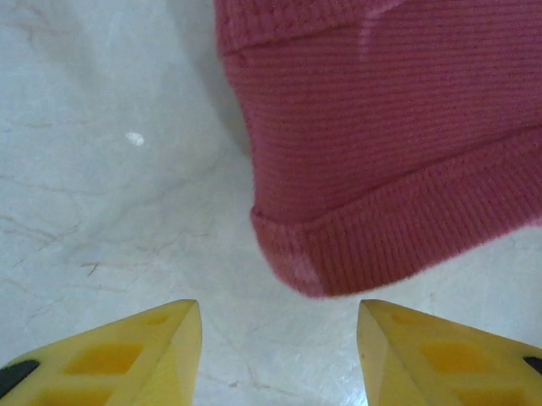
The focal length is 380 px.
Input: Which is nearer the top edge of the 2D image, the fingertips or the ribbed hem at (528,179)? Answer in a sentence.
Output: The ribbed hem at (528,179) is closer to the top edge than the fingertips.
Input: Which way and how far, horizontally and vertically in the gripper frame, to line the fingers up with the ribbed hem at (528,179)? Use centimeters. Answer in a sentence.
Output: The sideways and vertical offset from the gripper's axis to the ribbed hem at (528,179) is 5.9 centimeters right and 3.3 centimeters up.
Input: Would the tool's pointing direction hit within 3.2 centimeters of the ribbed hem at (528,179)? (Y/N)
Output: N
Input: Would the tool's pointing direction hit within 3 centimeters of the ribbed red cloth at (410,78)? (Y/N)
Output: N
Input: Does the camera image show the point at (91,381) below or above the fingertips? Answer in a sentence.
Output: In the camera image, the point at (91,381) is below the fingertips.
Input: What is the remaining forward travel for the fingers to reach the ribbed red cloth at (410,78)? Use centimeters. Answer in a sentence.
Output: The ribbed red cloth at (410,78) lies ahead of the gripper tips, along the gripper axis, by 1.5 centimeters.
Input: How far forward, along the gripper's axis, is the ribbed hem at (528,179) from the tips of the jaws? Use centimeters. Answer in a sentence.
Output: Ignoring sideways offset, the ribbed hem at (528,179) is ahead of the fingertips along the gripper's pointing direction by 1.2 centimeters.
